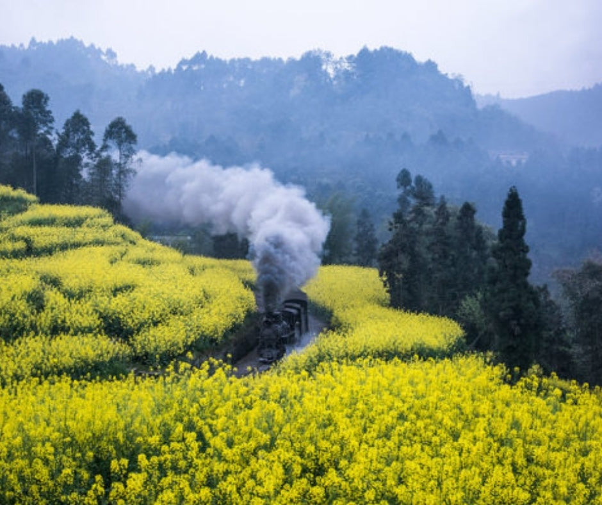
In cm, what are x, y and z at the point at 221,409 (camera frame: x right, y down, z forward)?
(-199, 395, 1460)

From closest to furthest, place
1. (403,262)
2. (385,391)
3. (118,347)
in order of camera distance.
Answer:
(385,391)
(118,347)
(403,262)

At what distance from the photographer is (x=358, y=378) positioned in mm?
18609

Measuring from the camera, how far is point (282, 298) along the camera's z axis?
33969 mm

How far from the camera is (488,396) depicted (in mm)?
18266

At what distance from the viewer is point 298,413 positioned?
1503 cm

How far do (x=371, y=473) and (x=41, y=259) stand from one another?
29925 mm

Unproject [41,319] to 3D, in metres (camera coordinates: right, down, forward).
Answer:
(-11.20, 2.89, 25.08)

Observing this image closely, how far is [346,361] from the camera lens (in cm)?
2461

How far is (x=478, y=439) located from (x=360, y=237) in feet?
173

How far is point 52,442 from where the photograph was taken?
1292cm

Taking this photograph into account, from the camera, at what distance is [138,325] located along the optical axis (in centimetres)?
2672

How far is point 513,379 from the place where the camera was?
24984 mm

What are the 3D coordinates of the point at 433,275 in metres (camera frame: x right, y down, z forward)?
(8.78, 1.55, 38.44)

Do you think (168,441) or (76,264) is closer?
(168,441)

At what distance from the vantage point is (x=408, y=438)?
1495 centimetres

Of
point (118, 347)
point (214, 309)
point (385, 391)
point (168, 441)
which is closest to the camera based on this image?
point (168, 441)

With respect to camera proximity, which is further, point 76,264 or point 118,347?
point 76,264

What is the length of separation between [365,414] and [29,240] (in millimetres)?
32274

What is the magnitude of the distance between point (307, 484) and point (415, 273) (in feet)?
88.6

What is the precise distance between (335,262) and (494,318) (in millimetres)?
41952

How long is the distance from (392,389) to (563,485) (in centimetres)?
630
